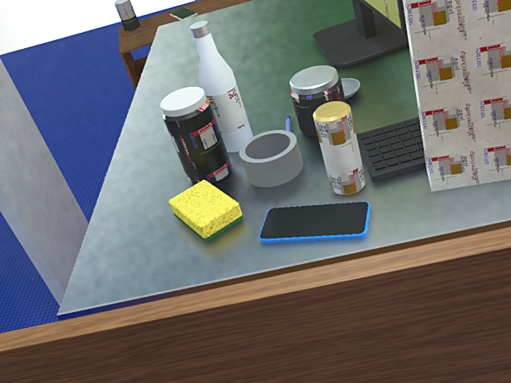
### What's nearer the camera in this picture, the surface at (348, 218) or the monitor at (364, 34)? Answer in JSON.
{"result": "surface at (348, 218)"}

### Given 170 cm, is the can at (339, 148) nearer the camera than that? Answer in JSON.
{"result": true}

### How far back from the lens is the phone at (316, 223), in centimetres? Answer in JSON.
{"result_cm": 87.9}

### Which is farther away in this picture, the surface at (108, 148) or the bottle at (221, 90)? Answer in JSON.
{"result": "surface at (108, 148)"}

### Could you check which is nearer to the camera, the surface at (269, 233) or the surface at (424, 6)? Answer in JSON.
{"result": "surface at (424, 6)"}

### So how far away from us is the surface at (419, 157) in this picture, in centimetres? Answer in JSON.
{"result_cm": 92.7}

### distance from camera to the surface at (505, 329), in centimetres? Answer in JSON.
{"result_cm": 46.7}

